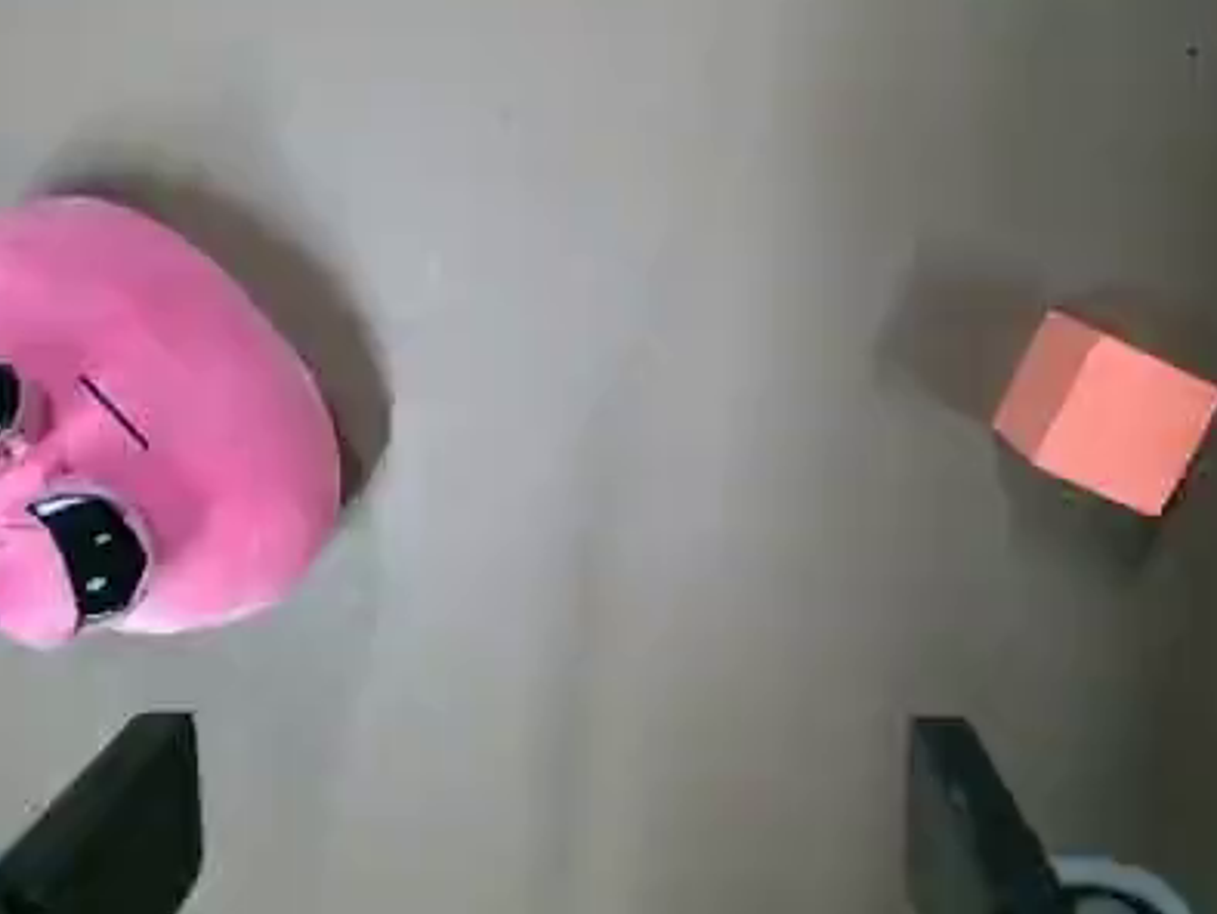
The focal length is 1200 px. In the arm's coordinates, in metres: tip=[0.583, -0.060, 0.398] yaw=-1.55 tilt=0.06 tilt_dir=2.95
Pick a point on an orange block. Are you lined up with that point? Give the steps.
Orange block: at (1094, 409)
Spot straight below the gripper: (630, 296)
Offset right in the picture ≈ 0.193 m
Offset up in the picture ≈ -0.039 m
Picture right, in the arm's axes = (cos(yaw), sin(yaw)) = (cos(-1.55), sin(-1.55)) = (0.021, -1.000)
Picture up, in the arm's axes = (-sin(yaw), cos(yaw)) = (1.000, 0.021)
Move = offset right · picture right + offset up · picture up = 0.193 · (0.021, -1.000) + (-0.039) · (1.000, 0.021) = (-0.035, -0.194) m
New position = tip + move = (0.583, -0.060) + (-0.035, -0.194) = (0.548, -0.254) m
Distance to move = √((-0.035)² + (-0.194)²) = 0.197 m
Lined up (within 0.02 m)? 0.197 ≥ 0.02, so no
